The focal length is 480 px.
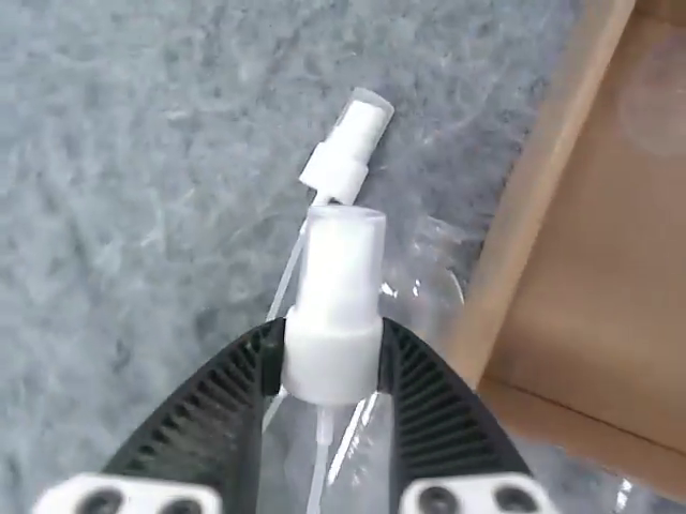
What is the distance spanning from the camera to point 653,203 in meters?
0.205

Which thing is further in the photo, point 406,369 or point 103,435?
point 103,435

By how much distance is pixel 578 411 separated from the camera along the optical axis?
208 mm

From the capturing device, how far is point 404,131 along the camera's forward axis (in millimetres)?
204

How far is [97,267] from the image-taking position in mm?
221

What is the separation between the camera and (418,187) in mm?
204

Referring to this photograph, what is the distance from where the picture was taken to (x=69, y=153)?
21.9 centimetres

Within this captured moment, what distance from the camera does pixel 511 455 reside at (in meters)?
0.087

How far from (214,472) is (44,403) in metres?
0.194

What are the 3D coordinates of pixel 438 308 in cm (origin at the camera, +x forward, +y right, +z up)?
(20.6, 3.7, -2.2)

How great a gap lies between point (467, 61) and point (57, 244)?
0.199 metres

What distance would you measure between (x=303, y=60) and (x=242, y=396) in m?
0.154

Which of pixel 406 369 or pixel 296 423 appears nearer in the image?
pixel 406 369

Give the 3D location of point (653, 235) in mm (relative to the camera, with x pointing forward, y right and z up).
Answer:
(205, 127, 10)

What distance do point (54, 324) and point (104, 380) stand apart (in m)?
0.035

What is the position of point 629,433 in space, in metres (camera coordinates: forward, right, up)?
(0.206, 0.118, -0.074)

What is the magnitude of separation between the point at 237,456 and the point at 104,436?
17.6 centimetres

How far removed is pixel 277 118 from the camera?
0.209m

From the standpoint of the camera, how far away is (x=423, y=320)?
0.207 m

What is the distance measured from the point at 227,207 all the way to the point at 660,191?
0.607 ft
